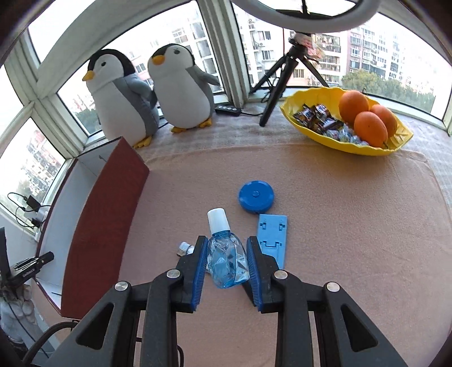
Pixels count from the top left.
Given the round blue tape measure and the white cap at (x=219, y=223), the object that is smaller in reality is the white cap.
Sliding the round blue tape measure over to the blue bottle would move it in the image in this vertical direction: down.
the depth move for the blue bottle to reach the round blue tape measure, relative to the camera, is farther
